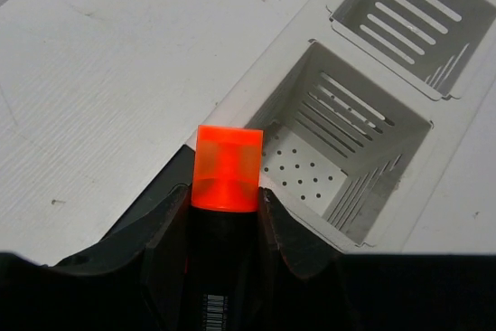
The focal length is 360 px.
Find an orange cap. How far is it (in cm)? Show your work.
Location: (225, 172)
Opposite edges: (223, 211), (230, 128)
Apparent span = √((230 - 223)² + (211 - 128)²) = 83 px
Physical span ≈ 3.1 cm
Depth = focal length · physical span / apparent span = 360 · 3.1 / 83 = 13.4 cm
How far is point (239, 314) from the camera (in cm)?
13.0
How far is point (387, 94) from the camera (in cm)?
18.2
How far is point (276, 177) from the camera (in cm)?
27.2
